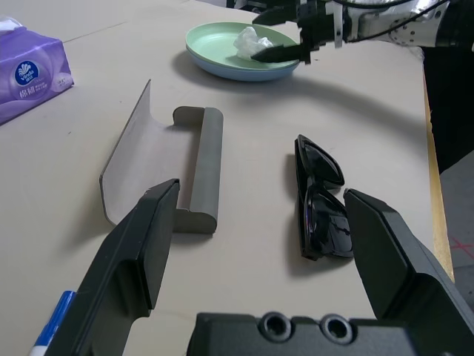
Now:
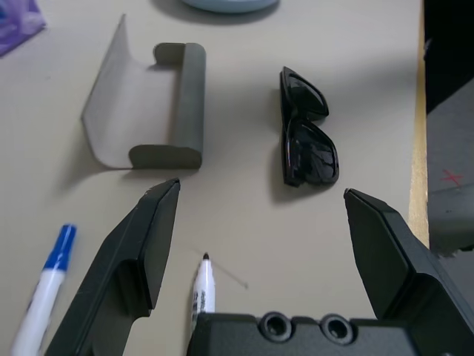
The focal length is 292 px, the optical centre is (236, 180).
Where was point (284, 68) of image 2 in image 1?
[300, 136]
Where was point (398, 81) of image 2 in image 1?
[410, 153]
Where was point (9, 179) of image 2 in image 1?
[14, 234]
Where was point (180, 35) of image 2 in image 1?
[198, 100]
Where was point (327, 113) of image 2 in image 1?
[343, 183]
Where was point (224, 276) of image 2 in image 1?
out of view
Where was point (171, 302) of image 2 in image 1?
out of view
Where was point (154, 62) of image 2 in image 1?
[172, 124]
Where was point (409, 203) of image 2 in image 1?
hidden
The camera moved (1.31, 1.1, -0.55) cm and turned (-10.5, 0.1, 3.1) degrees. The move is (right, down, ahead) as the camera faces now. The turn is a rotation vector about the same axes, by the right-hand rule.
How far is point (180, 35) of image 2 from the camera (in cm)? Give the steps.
Same point in image 1: (198, 100)
Lens distortion: small
With the camera's turn undone = (198, 100) rotated by (10.5, -0.1, -3.1) degrees = (189, 41)
Disparity in x = 189 − 180 = 9 px, too small to triangulate
Depth ≈ 37.9 cm
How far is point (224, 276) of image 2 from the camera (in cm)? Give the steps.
Same point in image 1: out of view, so can't triangulate
Depth ≈ 19.9 cm
